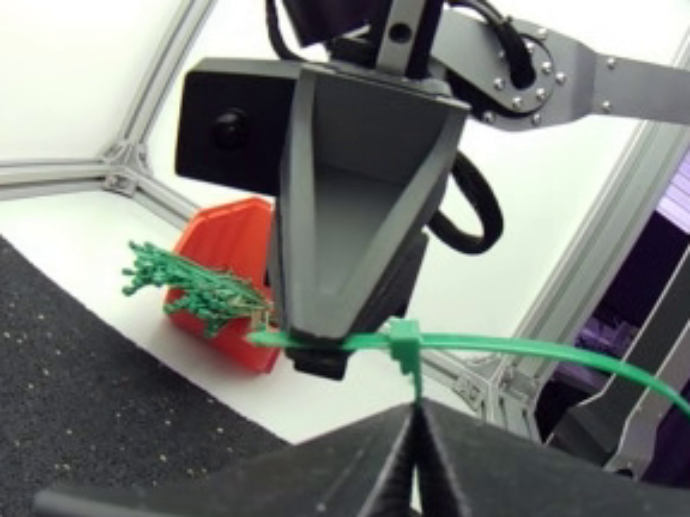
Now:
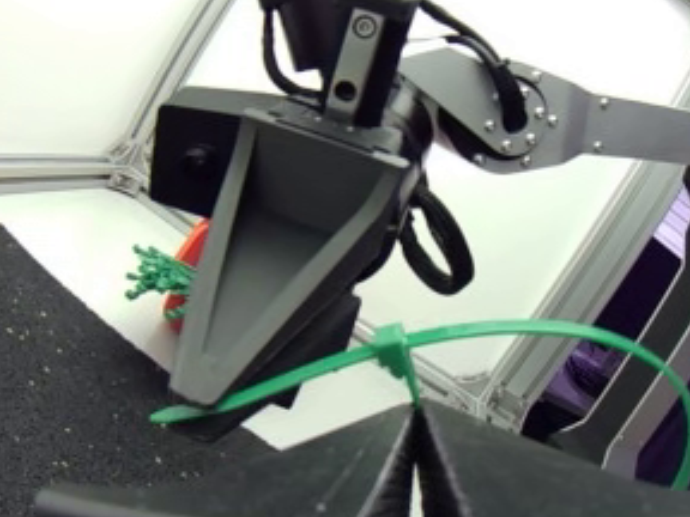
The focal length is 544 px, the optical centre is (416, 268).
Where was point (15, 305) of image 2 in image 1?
[12, 309]
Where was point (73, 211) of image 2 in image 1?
[67, 214]
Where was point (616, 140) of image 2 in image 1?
[624, 99]
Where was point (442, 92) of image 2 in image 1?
moved
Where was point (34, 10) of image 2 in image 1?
[18, 14]
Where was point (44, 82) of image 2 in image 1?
[32, 86]
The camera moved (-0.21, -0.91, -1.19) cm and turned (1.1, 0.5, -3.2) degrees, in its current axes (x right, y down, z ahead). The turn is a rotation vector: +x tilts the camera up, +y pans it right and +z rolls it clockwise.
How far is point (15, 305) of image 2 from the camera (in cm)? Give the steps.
Same point in image 1: (12, 309)
Lens distortion: too large to triangulate
Depth by eye ≈ 38.1 cm
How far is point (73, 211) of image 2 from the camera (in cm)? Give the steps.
Same point in image 1: (67, 214)
Lens distortion: too large to triangulate
Depth by eye ≈ 62.2 cm
